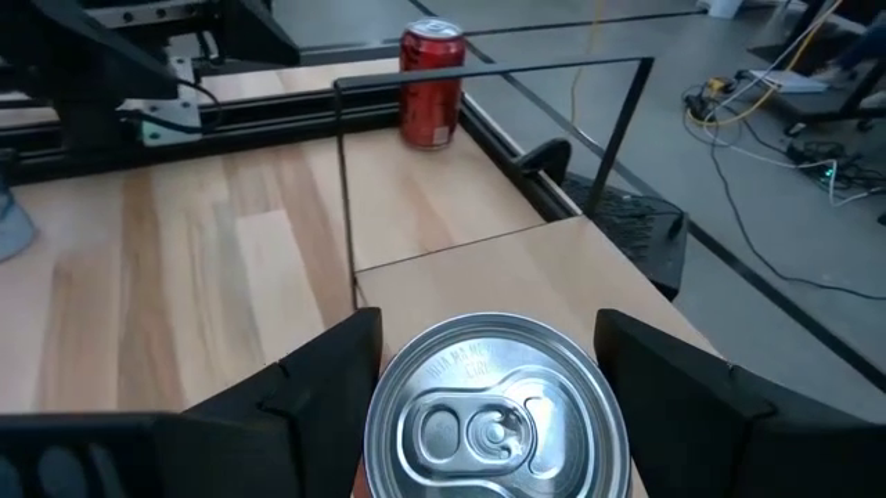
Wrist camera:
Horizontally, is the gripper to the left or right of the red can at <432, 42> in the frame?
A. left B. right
B. right
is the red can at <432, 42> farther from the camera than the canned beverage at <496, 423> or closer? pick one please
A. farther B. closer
A. farther
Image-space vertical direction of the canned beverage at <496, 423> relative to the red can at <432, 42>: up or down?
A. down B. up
A. down
